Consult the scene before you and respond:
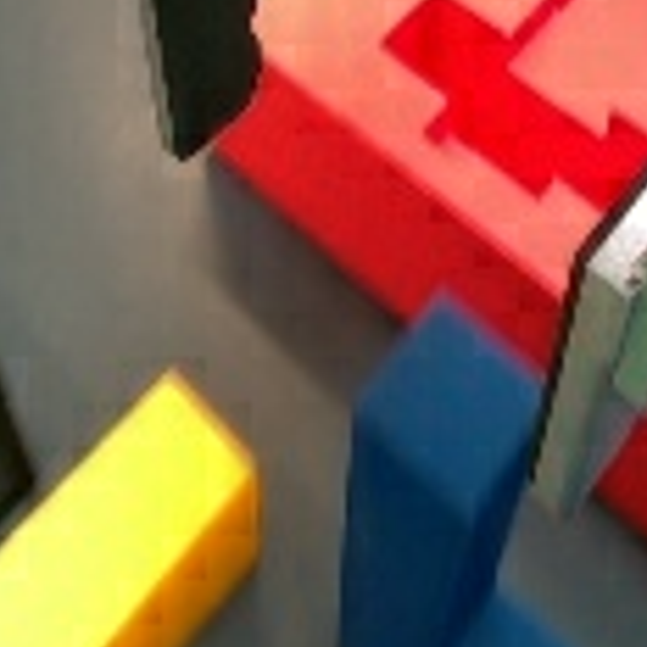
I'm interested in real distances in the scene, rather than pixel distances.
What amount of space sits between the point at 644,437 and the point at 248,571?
0.122 m

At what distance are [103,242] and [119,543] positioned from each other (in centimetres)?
12.5

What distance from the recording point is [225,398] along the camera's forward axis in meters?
0.298

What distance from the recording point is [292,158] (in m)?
0.317

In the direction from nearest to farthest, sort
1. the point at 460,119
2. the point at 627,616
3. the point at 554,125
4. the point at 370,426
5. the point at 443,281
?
the point at 370,426, the point at 627,616, the point at 443,281, the point at 554,125, the point at 460,119

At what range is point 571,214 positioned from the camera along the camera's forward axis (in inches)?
10.53

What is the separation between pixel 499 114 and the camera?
1.064 feet

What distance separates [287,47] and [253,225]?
0.183 feet

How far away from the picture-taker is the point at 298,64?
0.298 metres

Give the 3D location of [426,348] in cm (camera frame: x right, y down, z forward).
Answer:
(2.2, 0.4, 18.3)

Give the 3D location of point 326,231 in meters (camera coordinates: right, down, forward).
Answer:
(0.001, -0.025, 0.323)

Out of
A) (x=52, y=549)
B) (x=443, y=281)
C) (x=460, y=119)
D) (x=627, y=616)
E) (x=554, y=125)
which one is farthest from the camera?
(x=460, y=119)

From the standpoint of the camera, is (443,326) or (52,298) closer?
(443,326)

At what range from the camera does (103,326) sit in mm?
313

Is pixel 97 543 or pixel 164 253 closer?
pixel 97 543

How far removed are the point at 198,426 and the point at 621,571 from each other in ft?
0.446

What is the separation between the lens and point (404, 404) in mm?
177

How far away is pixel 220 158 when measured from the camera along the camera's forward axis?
353 mm

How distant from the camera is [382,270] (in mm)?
309

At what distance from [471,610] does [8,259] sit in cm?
20.5

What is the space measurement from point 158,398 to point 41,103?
0.520 feet

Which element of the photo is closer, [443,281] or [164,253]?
[443,281]

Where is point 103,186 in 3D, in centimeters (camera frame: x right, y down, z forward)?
(-8.6, -3.9, 34.6)
